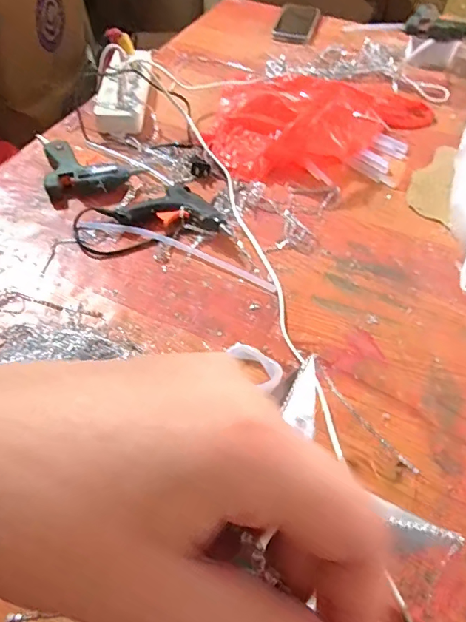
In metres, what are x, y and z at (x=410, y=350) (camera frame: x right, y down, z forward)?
(0.183, 0.043, 0.480)

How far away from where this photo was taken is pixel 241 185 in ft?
2.139

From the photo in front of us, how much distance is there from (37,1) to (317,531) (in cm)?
210.2

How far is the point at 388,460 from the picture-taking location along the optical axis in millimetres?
399

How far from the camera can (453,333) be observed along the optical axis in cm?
50.0

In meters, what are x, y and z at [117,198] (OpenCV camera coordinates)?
(-0.158, -0.153, 0.626)

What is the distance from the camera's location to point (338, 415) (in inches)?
16.58

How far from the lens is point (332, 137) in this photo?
26.91 inches

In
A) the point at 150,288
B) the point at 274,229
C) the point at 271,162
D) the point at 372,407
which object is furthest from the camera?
the point at 271,162

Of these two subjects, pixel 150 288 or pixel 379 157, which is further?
pixel 379 157

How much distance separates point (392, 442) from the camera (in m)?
0.409

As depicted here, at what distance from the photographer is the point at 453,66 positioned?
917mm

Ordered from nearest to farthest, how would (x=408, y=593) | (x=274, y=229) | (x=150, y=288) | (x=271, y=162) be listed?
(x=408, y=593) → (x=150, y=288) → (x=274, y=229) → (x=271, y=162)

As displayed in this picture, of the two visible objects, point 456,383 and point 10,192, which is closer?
point 456,383

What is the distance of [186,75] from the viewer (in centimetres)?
86.6

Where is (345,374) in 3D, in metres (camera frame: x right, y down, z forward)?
(0.112, 0.065, 0.458)

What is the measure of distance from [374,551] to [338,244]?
1.675 feet

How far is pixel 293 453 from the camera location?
0.101 meters

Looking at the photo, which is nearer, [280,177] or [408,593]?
[408,593]

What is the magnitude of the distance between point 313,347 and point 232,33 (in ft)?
2.806

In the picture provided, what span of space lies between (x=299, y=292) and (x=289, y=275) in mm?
29

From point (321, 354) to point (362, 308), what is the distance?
86 mm

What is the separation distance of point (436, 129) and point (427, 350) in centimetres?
46.3
